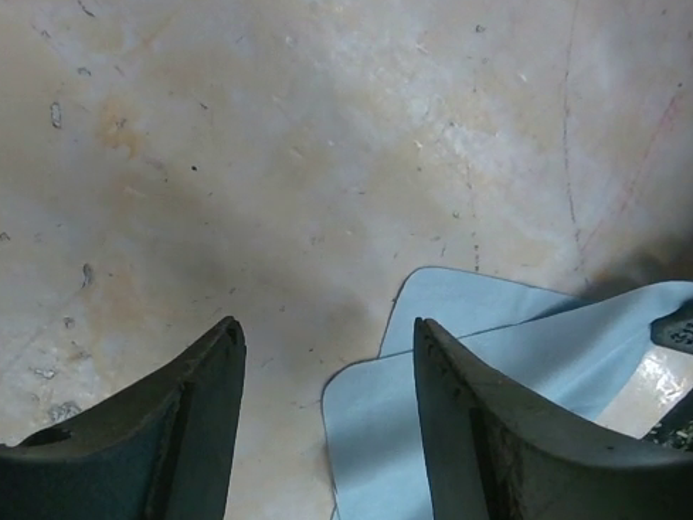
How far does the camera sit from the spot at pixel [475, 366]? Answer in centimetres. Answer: Approximately 10.9 cm.
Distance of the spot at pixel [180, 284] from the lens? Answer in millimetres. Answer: Approximately 156 mm.
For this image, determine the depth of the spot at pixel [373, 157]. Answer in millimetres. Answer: Approximately 161 mm.
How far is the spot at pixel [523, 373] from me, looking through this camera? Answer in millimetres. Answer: Approximately 189 mm.
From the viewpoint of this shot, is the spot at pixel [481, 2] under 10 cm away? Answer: No.
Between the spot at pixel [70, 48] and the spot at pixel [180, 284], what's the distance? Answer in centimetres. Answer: Approximately 6.7 cm.
